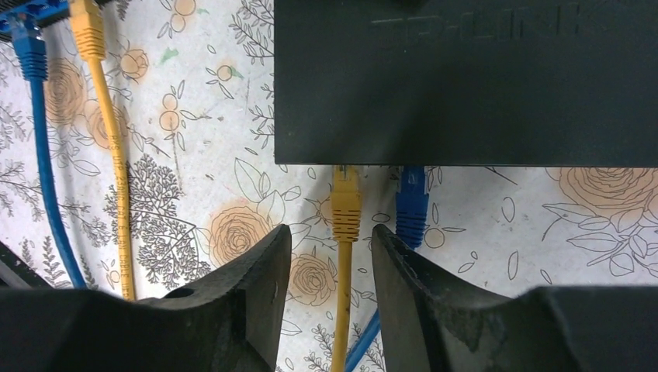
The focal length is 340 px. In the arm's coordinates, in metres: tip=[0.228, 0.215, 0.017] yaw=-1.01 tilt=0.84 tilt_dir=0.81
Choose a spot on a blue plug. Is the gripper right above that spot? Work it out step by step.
Blue plug: at (411, 205)
Spot straight below the gripper: (330, 230)
Gap right in the picture ≈ 0.035 m
Gap up in the picture ≈ 0.012 m
Picture right, in the arm's axes = (cos(yaw), sin(yaw)) = (cos(-1.01), sin(-1.01)) = (0.532, -0.847)
Picture up, in the arm's axes = (-sin(yaw), cos(yaw)) = (0.847, 0.532)
Move = gap right × picture right + gap up × picture up = 0.035 × (0.532, -0.847) + 0.012 × (0.847, 0.532) = (0.029, -0.023) m
Goal = tip + move = (0.228, 0.215) + (0.029, -0.023) = (0.257, 0.192) m
Length of the move = √(0.029² + (-0.023)²) = 0.037 m
Lined up (within 0.02 m)? 0.037 ≥ 0.02, so no
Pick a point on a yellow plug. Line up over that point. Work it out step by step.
Yellow plug: at (346, 203)
Spot straight below the gripper: (330, 230)
Gap right in the picture ≈ 0.009 m
Gap up in the picture ≈ 0.014 m
Picture right, in the arm's axes = (cos(yaw), sin(yaw)) = (cos(-1.01), sin(-1.01)) = (0.532, -0.847)
Picture up, in the arm's axes = (-sin(yaw), cos(yaw)) = (0.847, 0.532)
Move = gap right × picture right + gap up × picture up = 0.009 × (0.532, -0.847) + 0.014 × (0.847, 0.532) = (0.017, 0.000) m
Goal = tip + move = (0.228, 0.215) + (0.017, 0.000) = (0.245, 0.215) m
Length of the move = √(0.017² + 0.000²) = 0.017 m
Lined up already (within 0.02 m)? 0.017 < 0.02, so yes
